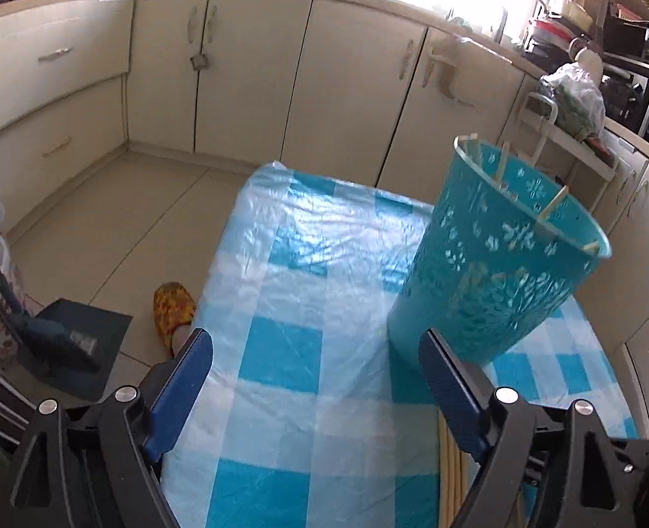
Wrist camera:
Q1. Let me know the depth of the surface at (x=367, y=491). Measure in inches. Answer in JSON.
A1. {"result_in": 5.8}

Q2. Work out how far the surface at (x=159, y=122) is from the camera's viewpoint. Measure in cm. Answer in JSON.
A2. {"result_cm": 100.4}

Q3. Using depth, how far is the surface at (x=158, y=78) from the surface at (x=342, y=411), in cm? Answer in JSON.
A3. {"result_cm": 123.5}

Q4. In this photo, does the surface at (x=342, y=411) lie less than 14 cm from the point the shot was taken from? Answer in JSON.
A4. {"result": false}

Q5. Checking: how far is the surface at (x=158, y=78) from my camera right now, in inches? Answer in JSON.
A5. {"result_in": 34.3}

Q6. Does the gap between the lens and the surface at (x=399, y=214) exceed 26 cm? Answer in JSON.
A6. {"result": true}

